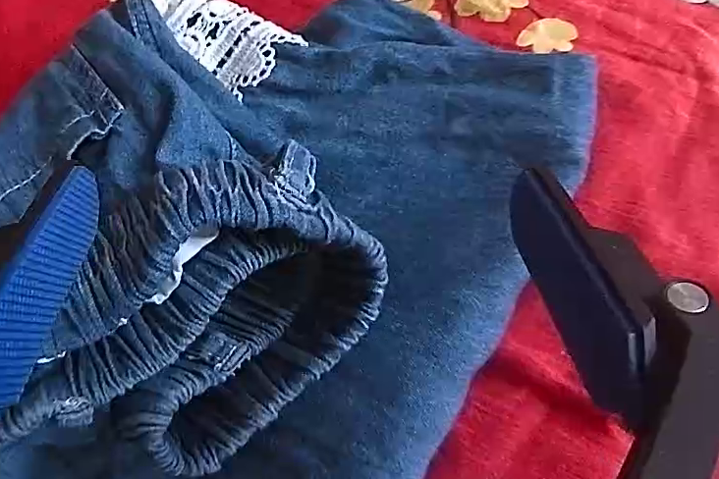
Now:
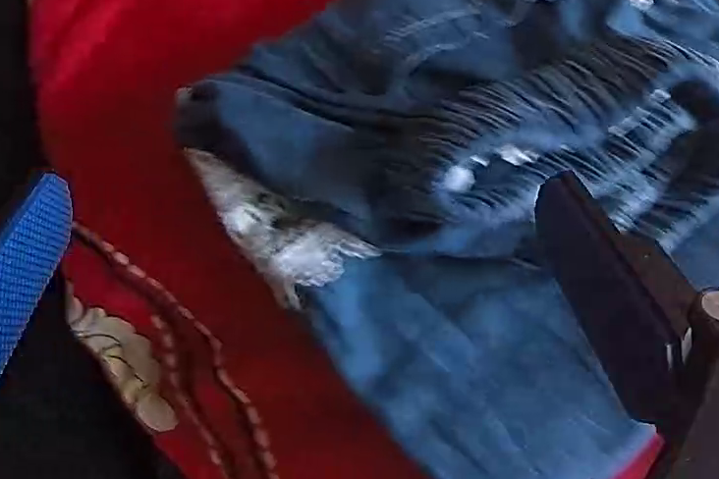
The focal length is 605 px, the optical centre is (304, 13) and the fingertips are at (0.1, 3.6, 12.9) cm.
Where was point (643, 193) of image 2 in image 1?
[234, 359]
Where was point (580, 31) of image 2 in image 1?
[125, 176]
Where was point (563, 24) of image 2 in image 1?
[111, 169]
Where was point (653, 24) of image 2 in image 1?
[285, 94]
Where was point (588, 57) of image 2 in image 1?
[115, 219]
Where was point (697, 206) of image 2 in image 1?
[320, 357]
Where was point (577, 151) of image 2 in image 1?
[104, 347]
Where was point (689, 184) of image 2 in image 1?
[322, 319]
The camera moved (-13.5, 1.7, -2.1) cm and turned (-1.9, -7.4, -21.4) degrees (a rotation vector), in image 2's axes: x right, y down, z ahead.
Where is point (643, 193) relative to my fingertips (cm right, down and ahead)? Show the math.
Same point in image 1: (234, 359)
Lens distortion: too large to triangulate
Depth by eye ≈ 15.9 cm
Right of the camera ≈ 10.5 cm
Down from the camera ≈ 5.6 cm
Offset = (right, down, depth) − fingertips = (10.5, 5.6, 15.9) − (0.1, 3.6, 12.9) = (10.4, 2.0, 3.0) cm
Between the fingers? no
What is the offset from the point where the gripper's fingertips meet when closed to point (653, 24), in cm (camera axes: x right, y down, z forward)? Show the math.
Same point in image 1: (285, 94)
Lens distortion: too large to triangulate
Depth by eye ≈ 22.4 cm
Right of the camera ≈ 14.7 cm
Down from the camera ≈ 0.5 cm
Offset = (right, down, depth) − fingertips = (14.7, 0.5, 22.4) − (0.1, 3.6, 12.9) = (14.6, -3.1, 9.5) cm
Between the fingers? no
